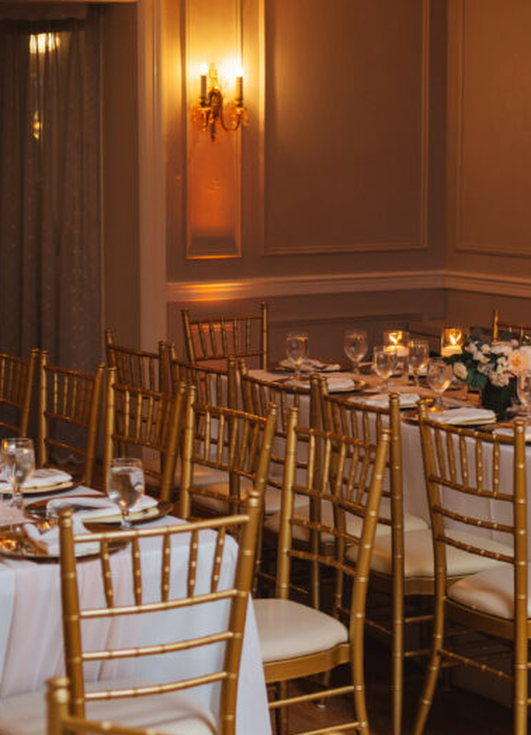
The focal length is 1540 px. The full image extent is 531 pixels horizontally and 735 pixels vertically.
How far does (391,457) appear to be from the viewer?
170 inches

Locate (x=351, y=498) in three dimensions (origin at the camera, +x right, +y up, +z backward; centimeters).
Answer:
(25, -38, -443)

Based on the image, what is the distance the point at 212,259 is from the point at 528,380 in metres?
3.38

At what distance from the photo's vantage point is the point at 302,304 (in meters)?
8.40

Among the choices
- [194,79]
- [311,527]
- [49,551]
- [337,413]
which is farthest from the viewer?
[194,79]

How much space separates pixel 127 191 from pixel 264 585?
3297mm

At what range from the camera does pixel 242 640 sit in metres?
3.02

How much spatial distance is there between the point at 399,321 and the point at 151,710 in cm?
587

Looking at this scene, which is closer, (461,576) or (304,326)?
(461,576)

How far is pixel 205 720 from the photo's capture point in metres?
3.05

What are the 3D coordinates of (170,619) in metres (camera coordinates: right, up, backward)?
(-0.21, -0.55, -3.34)

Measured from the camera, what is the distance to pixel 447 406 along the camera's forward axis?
526 centimetres

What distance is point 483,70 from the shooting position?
27.7 feet

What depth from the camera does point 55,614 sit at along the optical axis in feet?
10.5

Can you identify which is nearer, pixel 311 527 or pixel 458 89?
pixel 311 527

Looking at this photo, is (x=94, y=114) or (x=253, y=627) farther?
(x=94, y=114)

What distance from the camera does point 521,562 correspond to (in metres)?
3.84

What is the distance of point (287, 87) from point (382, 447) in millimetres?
4900

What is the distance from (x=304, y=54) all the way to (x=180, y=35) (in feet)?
2.46

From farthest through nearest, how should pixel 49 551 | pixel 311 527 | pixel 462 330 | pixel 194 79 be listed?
1. pixel 194 79
2. pixel 462 330
3. pixel 311 527
4. pixel 49 551

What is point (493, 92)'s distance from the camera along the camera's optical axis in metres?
8.37

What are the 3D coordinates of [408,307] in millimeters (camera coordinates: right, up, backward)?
(811, 343, -8763)

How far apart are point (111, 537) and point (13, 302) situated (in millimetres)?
6228
